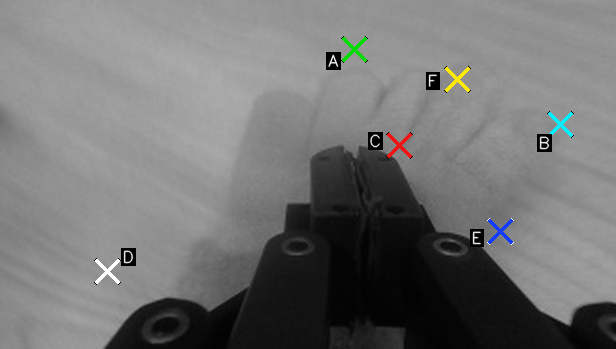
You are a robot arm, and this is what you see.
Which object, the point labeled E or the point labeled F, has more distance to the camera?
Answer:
Between the point labeled E and the point labeled F, the greater distance from the camera belongs to the point labeled F.
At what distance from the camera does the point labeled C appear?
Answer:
In this image, the depth of the point labeled C is roughly 4.9 in.
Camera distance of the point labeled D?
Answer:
Judging by eye, the point labeled D is 4.7 in from the camera.
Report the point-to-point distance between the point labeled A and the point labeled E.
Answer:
The Euclidean distance from the point labeled A to the point labeled E measures 3.4 in.
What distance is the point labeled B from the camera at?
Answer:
The depth of the point labeled B is 5.6 in.
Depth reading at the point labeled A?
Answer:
Judging by eye, the point labeled A is 6.4 in from the camera.
